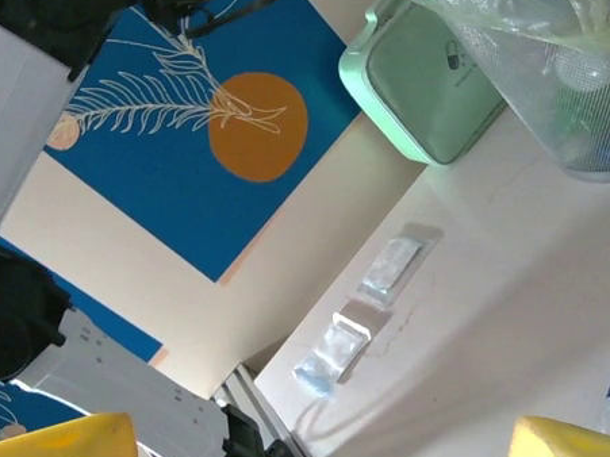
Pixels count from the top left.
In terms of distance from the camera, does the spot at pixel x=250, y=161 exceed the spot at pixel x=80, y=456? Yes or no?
Yes
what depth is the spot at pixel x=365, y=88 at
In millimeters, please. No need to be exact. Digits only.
742
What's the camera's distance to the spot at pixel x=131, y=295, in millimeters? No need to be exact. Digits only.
786
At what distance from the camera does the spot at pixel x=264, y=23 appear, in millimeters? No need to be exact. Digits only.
784
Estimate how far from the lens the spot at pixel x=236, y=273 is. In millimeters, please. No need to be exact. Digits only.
842
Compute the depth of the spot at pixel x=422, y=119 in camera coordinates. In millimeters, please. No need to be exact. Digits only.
768
